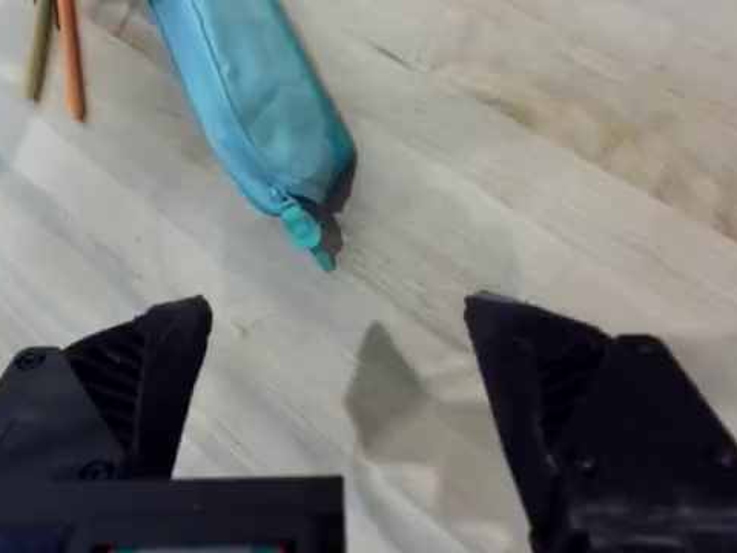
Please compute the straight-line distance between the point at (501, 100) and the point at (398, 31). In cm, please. 8.5 centimetres.
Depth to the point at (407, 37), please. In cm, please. 36.9 centimetres.
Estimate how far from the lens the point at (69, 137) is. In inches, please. 17.2 inches.
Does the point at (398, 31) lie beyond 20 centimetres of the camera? Yes.
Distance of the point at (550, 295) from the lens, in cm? 33.2 centimetres.
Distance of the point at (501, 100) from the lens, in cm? 35.0 centimetres.
